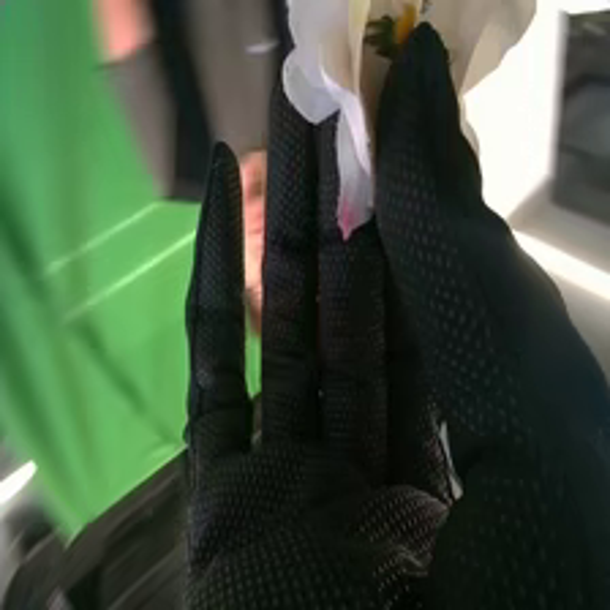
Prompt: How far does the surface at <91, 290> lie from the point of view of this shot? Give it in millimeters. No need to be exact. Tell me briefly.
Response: Maybe 1119 mm.

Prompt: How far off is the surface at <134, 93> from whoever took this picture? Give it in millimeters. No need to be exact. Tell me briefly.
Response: Close to 658 mm.

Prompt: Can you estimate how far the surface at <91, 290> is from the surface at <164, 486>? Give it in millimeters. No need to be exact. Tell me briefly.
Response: Estimated: 1338 mm.

